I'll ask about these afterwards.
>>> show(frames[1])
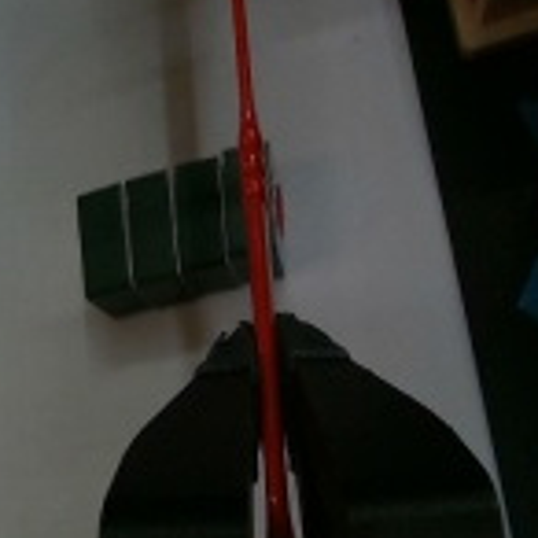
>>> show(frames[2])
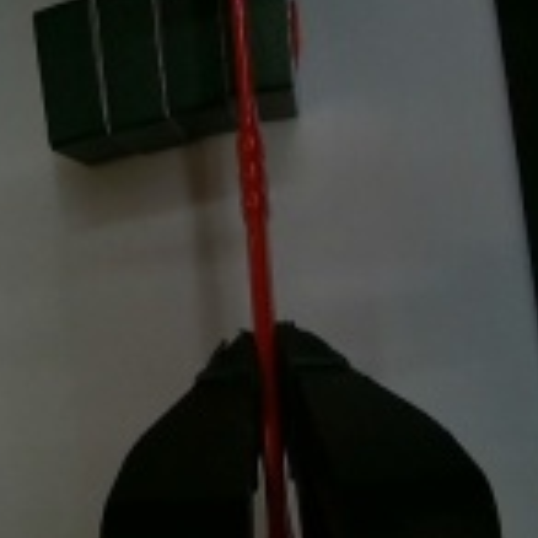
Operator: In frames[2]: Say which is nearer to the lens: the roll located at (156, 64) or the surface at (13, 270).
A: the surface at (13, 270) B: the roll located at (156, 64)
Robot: B
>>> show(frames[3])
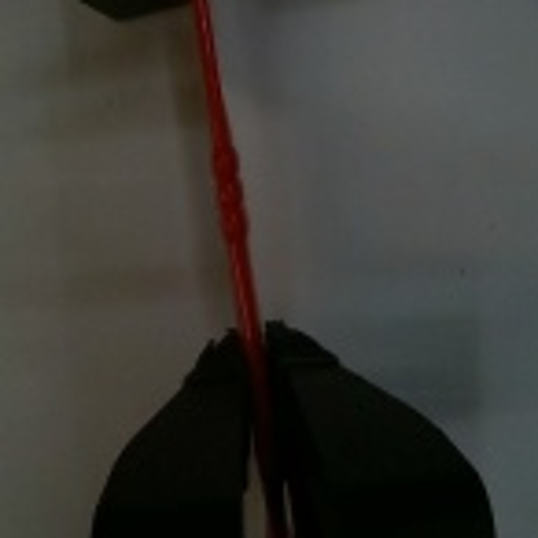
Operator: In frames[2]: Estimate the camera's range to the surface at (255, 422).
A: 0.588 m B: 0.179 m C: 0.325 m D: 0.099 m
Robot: D
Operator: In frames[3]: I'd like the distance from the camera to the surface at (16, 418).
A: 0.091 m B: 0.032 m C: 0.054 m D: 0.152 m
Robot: D
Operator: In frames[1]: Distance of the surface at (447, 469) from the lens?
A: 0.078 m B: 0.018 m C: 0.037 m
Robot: A
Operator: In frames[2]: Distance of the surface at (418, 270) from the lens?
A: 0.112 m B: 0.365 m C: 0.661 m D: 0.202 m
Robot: D
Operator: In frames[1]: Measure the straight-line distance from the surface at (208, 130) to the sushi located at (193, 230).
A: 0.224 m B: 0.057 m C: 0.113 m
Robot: B
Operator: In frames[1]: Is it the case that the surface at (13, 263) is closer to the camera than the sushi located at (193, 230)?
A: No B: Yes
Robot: A
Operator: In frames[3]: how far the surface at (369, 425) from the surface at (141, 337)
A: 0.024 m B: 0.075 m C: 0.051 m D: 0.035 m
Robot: B
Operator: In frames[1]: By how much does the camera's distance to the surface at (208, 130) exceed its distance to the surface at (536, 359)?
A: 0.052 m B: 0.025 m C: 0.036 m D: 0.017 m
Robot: C
